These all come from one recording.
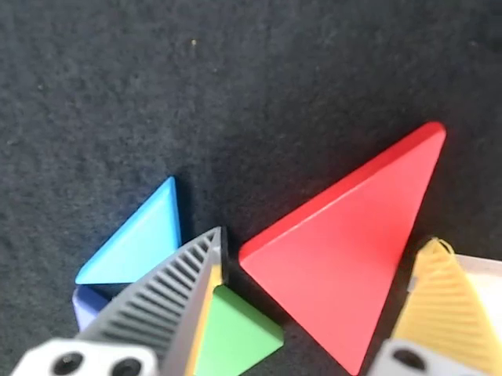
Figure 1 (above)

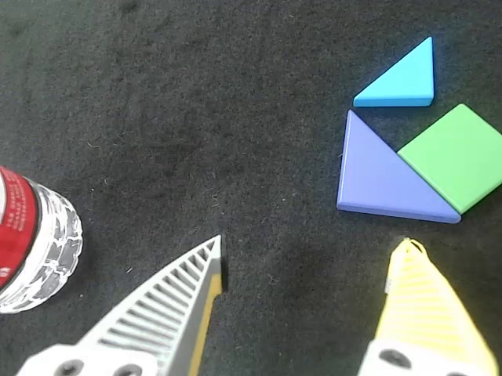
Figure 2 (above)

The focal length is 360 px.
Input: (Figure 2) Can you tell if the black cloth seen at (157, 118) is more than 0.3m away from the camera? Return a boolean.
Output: false
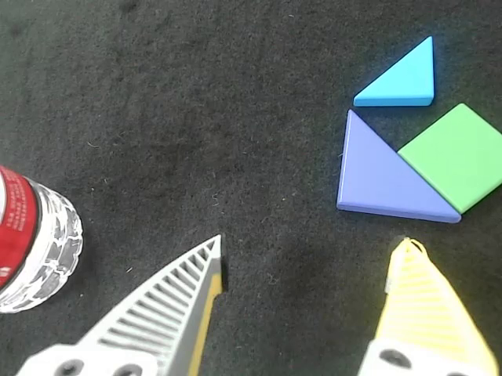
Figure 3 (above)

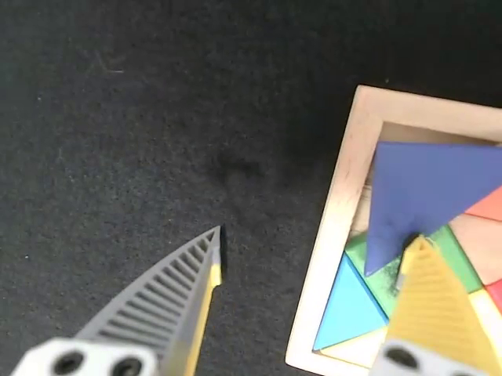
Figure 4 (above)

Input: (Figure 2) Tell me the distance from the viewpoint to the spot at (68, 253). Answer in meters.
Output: 0.159m
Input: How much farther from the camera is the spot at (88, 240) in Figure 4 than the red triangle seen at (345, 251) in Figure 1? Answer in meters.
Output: 0.044m
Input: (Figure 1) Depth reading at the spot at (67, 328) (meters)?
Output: 0.125m
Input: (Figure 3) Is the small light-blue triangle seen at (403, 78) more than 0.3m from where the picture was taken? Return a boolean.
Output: false
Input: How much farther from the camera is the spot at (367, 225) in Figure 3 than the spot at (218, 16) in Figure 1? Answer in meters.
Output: 0.066m
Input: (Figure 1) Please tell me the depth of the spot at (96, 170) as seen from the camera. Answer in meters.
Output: 0.103m
